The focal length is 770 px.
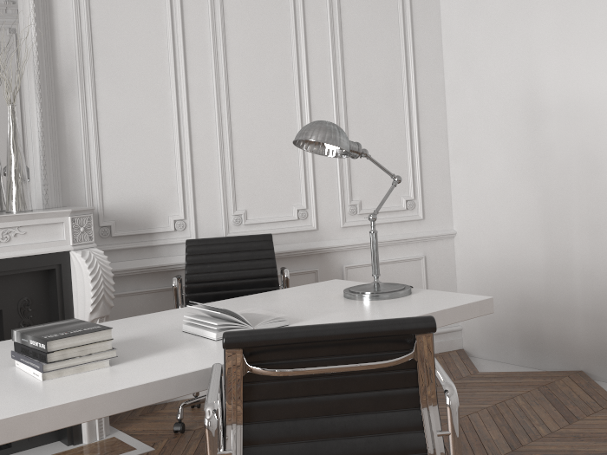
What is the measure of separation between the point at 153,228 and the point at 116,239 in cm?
21

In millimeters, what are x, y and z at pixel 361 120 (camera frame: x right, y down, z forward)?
(365, -675, 4810)

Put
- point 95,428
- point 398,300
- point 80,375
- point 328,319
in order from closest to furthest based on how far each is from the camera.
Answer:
point 80,375 → point 328,319 → point 398,300 → point 95,428

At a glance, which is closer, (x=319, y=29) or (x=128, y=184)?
(x=128, y=184)

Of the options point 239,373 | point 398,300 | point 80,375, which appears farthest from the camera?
point 398,300

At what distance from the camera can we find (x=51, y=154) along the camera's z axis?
4071 mm

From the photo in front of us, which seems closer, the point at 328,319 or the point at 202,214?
the point at 328,319

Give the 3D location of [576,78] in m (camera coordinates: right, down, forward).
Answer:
(1.55, -0.84, 4.27)

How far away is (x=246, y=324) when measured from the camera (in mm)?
2482

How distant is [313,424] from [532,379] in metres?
2.87

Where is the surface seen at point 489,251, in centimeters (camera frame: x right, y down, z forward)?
(119, 15, 489)

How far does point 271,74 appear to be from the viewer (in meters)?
4.57

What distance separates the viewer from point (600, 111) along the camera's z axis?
13.7 feet

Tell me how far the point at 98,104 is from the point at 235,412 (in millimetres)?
2834

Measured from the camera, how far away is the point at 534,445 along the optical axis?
133 inches

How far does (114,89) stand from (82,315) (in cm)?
128

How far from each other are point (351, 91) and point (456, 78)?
731 millimetres

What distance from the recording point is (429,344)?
1747 millimetres

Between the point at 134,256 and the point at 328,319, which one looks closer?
the point at 328,319

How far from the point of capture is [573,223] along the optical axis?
4388 mm

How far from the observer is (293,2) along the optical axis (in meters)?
4.58

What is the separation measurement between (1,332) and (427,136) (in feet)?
9.21

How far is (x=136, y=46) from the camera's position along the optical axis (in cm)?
426
